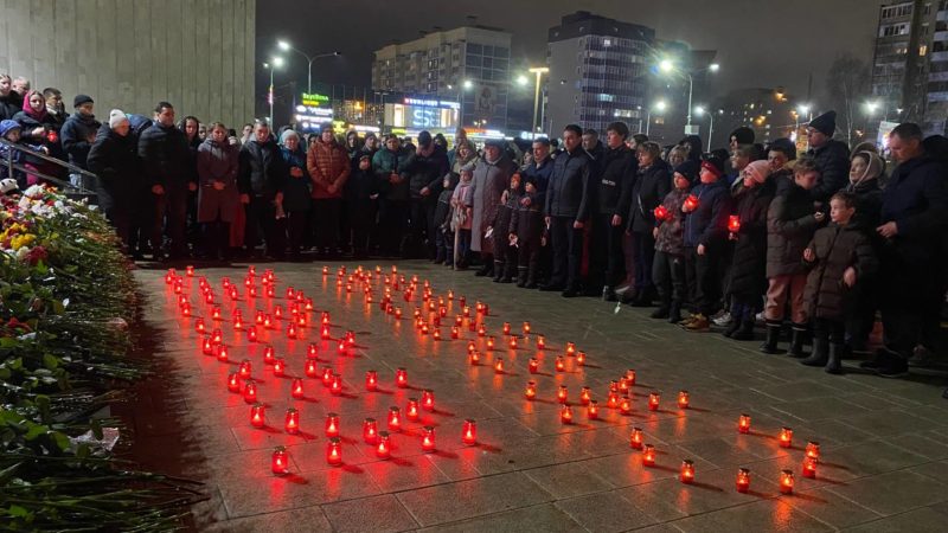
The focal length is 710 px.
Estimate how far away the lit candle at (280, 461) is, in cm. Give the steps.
Edge pixels: (280, 446), (279, 475)
Real size ≈ 14.7 cm
Size in the image = √((280 − 279)² + (475 − 446)²) = 29 px
Depth = focal length × real size ÷ size in the image = 710 × 14.7 ÷ 29 = 359.9 cm
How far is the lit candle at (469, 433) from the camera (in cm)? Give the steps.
Edge pixels: (469, 418), (469, 445)
Real size ≈ 15.6 cm
Size in the image = 445 − 418 = 27 px
Depth = focal length × real size ÷ size in the image = 710 × 15.6 ÷ 27 = 410.2 cm
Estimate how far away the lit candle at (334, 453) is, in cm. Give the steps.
Edge pixels: (334, 437), (334, 466)
Real size ≈ 15.2 cm
Size in the image = 466 − 437 = 29 px
Depth = focal length × real size ÷ size in the image = 710 × 15.2 ÷ 29 = 372.1 cm
